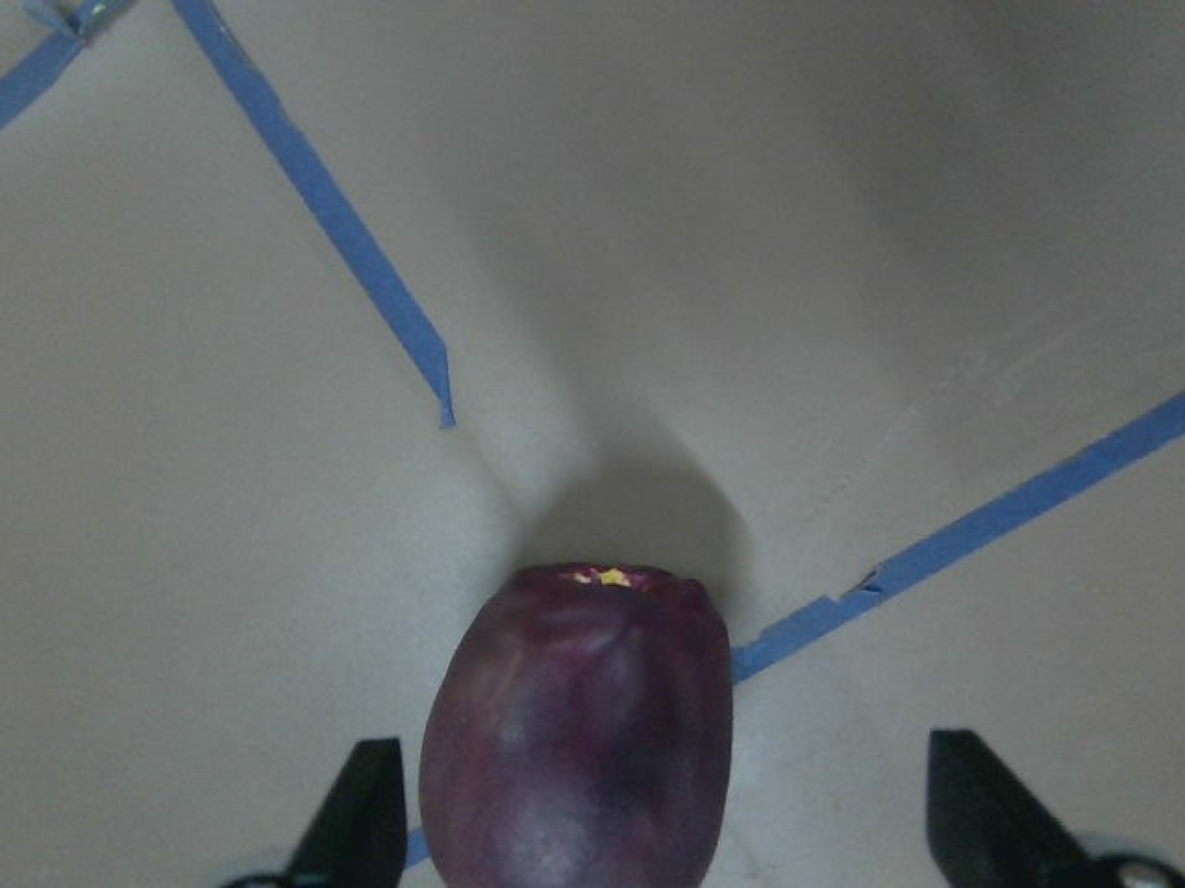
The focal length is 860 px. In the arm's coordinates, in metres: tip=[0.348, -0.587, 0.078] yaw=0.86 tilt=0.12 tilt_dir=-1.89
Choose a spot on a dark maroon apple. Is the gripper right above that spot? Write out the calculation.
Dark maroon apple: pixel (578, 739)
Where the gripper would land: (667, 686)
Error right in the picture ≈ -0.020 m
Error up in the picture ≈ -0.011 m
Picture right, in the arm's axes = (cos(yaw), sin(yaw)) = (cos(0.86), sin(0.86)) = (0.652, 0.758)
Picture up, in the arm's axes = (-sin(yaw), cos(yaw)) = (-0.758, 0.652)
Move = error right * picture right + error up * picture up = -0.020 * (0.652, 0.758) + (-0.011) * (-0.758, 0.652) = (-0.005, -0.022) m
New position = tip + move = (0.348, -0.587) + (-0.005, -0.022) = (0.343, -0.609) m
Length of the move = sqrt((-0.005)^2 + (-0.022)^2) = 0.023 m
Lined up (within 0.02 m)? 0.023 >= 0.02, so no
